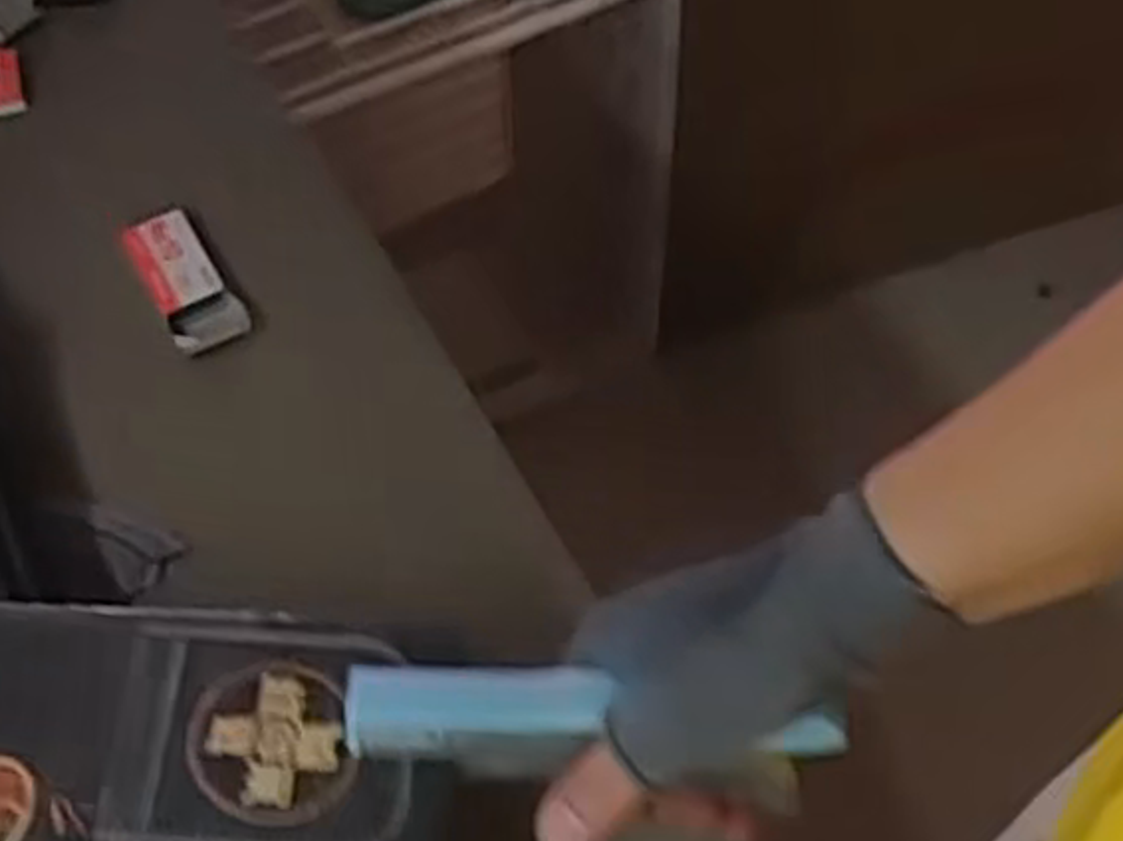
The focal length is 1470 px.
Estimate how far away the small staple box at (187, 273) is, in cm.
64.4
